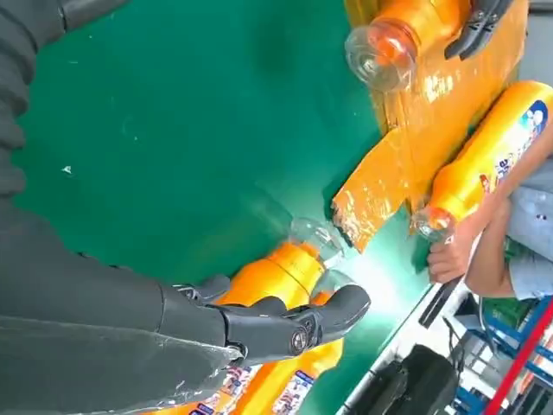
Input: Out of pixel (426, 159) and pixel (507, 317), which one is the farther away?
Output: pixel (507, 317)
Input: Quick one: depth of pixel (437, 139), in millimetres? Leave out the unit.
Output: 526
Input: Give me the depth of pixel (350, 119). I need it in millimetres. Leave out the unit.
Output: 394
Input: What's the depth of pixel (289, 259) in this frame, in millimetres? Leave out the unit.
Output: 352
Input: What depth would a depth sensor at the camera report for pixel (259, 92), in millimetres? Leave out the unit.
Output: 304
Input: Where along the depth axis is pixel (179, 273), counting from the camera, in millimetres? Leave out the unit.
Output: 324
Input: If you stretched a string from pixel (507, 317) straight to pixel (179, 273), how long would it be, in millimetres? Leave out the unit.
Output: 2669
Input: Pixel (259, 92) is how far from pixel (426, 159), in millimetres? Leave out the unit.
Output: 318
